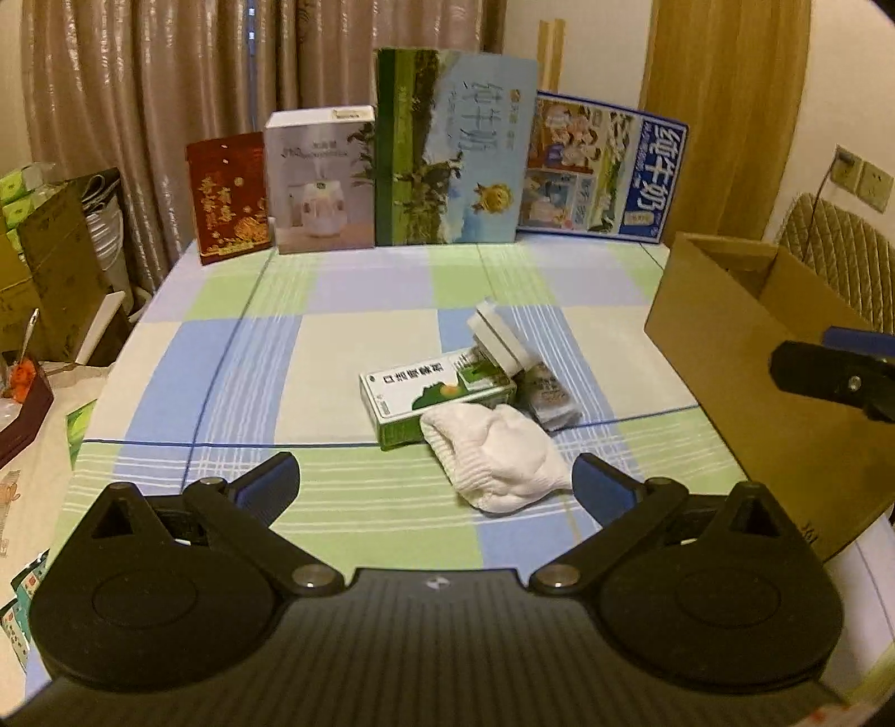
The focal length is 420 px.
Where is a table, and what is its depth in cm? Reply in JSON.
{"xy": [235, 358], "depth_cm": 37.4}
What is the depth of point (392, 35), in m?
1.018
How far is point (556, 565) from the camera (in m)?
0.063
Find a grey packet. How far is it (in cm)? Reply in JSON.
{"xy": [549, 394], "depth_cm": 33.2}
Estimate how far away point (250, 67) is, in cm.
98.6
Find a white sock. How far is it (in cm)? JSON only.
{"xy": [498, 456], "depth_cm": 26.8}
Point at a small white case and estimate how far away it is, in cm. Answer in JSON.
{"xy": [498, 335], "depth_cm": 30.1}
